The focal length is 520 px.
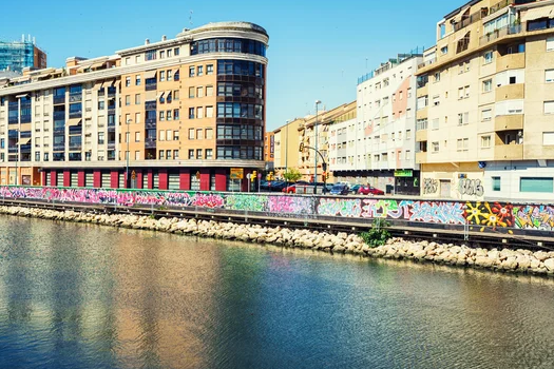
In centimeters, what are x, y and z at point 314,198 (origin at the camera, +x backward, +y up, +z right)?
(-4737, -130, 346)

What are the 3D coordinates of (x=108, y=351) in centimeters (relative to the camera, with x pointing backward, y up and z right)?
(-1997, -649, -655)

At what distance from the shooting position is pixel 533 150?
2032 inches

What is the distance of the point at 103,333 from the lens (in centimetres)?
2192

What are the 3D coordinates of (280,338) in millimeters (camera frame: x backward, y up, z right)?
(-21816, -6506, 129)

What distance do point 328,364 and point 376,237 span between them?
22159 millimetres

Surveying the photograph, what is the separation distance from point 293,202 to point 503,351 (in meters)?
29.1

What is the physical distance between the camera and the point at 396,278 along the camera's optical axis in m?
32.6

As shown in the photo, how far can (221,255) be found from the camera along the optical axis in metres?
40.4

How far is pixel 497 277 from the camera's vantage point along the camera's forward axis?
32.8 m

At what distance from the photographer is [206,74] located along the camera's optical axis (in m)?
76.6

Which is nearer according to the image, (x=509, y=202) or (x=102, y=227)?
(x=509, y=202)

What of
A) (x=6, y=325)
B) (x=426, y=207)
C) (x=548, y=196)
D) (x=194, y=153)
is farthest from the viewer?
(x=194, y=153)

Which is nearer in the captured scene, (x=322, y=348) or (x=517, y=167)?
(x=322, y=348)

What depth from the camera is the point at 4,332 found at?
71.6 ft

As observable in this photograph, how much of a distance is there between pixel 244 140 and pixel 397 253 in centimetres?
4187

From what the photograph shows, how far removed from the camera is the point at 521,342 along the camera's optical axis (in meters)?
21.9

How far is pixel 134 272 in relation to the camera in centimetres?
3383

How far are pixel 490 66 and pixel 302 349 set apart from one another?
4657 centimetres

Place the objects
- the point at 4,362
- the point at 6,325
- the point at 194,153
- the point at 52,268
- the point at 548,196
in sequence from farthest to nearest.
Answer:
1. the point at 194,153
2. the point at 548,196
3. the point at 52,268
4. the point at 6,325
5. the point at 4,362

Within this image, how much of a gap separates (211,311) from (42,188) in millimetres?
58582

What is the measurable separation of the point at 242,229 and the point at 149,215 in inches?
581
